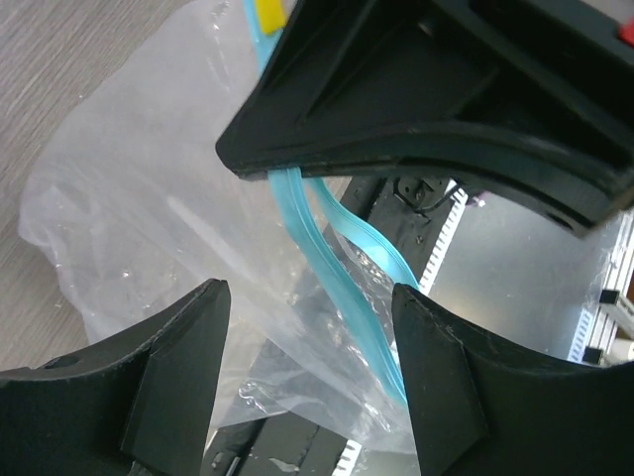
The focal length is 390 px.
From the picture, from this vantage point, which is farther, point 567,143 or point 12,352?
point 12,352

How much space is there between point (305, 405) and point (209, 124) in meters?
0.299

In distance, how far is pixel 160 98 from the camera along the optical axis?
13.55 inches

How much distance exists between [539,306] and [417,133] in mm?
621

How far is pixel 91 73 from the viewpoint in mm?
318

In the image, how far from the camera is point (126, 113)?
33.0 centimetres

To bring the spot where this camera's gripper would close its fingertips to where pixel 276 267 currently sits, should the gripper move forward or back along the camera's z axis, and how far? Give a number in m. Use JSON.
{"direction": "forward", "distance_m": 0.253}

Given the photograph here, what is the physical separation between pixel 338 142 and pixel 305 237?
38 mm

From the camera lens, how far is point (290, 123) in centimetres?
12.4

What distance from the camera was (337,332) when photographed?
1.409 feet

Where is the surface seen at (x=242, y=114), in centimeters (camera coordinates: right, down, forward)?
(-2.6, -4.4, 13.5)

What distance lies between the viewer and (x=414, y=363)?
4.57 inches

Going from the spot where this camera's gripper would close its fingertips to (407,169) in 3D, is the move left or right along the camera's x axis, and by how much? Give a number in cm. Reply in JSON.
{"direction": "right", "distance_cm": 3.1}

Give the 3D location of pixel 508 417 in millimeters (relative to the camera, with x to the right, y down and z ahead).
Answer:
(30, 28, 61)

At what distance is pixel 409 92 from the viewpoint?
104mm

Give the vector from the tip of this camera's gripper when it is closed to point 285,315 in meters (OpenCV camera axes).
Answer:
(-0.030, 0.060, 0.254)

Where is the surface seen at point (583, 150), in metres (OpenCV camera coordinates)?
(0.055, -0.019, 0.080)

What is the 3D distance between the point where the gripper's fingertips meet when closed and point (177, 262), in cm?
23.7

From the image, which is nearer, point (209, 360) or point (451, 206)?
point (209, 360)

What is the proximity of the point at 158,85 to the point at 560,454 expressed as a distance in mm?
378

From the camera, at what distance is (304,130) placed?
120mm

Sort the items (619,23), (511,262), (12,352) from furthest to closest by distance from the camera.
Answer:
(511,262) > (12,352) > (619,23)

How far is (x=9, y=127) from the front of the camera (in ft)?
0.954

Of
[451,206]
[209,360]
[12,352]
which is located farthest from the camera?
[451,206]

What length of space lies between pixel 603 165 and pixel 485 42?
0.035 metres

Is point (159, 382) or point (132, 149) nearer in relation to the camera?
point (159, 382)
